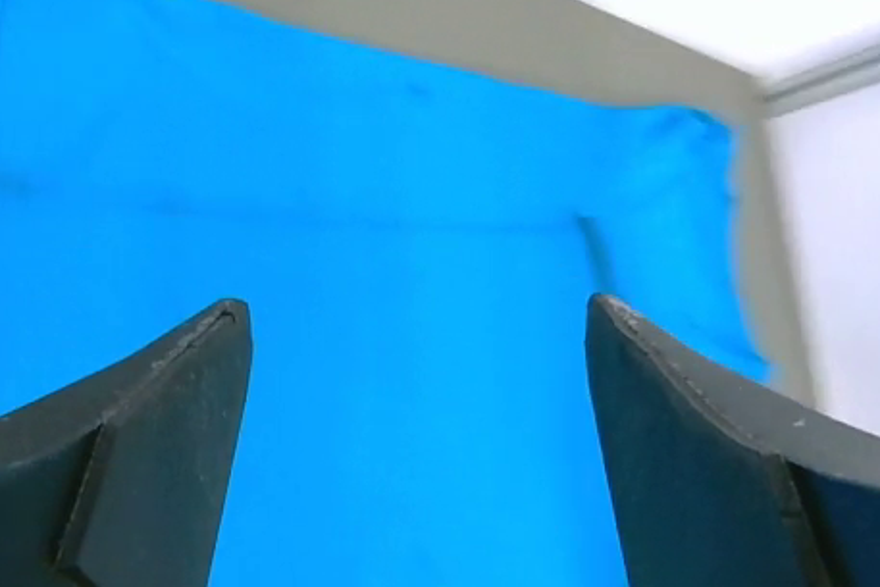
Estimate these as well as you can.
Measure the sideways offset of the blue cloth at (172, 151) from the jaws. left by 0.120 m
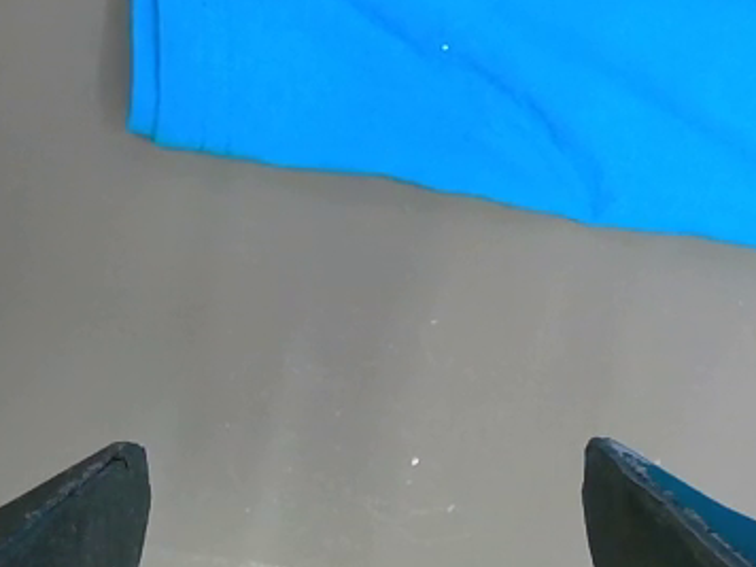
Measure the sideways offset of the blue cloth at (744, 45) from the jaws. right by 0.136 m
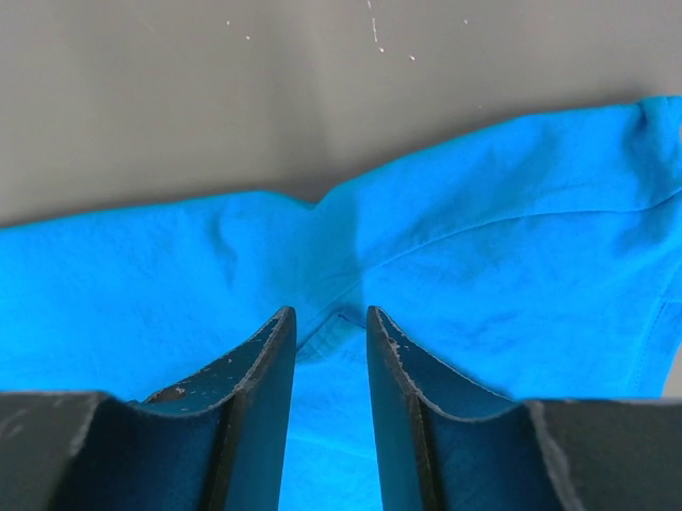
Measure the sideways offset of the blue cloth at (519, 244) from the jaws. right by 0.068 m
